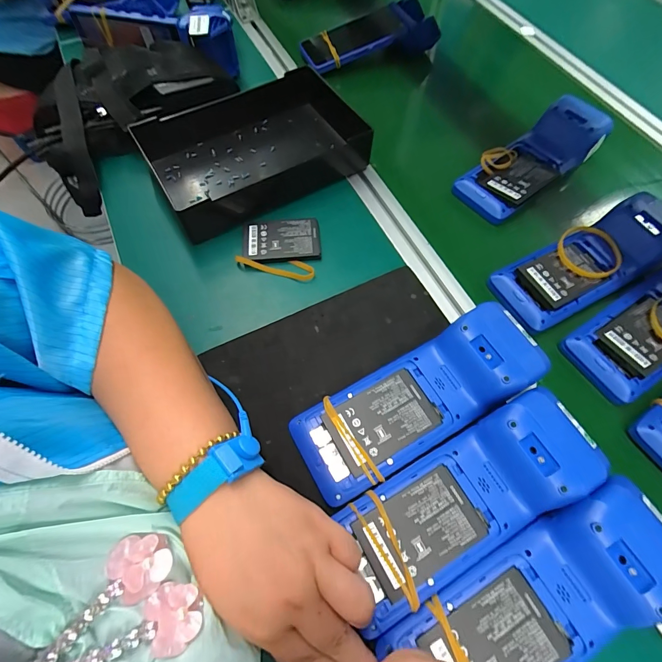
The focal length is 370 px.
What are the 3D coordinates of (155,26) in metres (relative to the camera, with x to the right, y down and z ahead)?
(-0.243, -0.421, 0.507)

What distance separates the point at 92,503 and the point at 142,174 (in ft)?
1.342

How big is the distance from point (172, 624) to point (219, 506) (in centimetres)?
6.7

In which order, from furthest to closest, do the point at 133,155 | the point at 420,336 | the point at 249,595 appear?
1. the point at 133,155
2. the point at 420,336
3. the point at 249,595

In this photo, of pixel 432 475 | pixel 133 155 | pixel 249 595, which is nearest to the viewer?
pixel 249 595

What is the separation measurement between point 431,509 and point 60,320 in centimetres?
30.4

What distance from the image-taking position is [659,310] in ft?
1.253

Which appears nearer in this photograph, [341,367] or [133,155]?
[341,367]

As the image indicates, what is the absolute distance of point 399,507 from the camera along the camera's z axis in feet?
0.938

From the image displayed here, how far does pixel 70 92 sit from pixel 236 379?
0.431 meters

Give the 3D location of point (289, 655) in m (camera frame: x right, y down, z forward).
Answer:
(-0.026, 0.201, 0.227)

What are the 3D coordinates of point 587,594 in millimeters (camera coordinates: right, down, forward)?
(181, 186, 258)

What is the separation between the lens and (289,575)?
0.725 ft

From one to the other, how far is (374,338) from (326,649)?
0.813ft

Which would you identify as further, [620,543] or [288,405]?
[288,405]

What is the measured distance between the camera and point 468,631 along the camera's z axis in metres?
0.255

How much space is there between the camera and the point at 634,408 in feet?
1.205

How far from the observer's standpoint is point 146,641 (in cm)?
20.7

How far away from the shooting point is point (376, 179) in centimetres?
49.4

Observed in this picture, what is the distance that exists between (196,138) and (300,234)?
8.15 inches

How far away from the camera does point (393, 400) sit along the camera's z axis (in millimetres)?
323

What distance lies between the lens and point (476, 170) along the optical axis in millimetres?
479

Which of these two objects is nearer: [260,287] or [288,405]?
[288,405]
